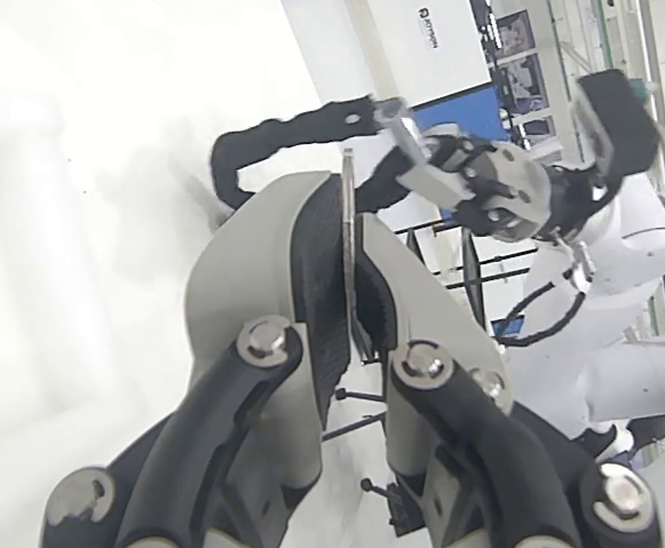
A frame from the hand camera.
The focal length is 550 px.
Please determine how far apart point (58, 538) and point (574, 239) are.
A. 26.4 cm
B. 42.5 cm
B
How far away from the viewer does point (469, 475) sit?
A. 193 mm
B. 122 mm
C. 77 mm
C
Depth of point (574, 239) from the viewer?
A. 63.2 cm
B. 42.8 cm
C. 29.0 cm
B
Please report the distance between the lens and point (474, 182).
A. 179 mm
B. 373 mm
B
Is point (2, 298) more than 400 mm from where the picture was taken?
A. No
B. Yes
A
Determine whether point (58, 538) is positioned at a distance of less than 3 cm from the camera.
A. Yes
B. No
B
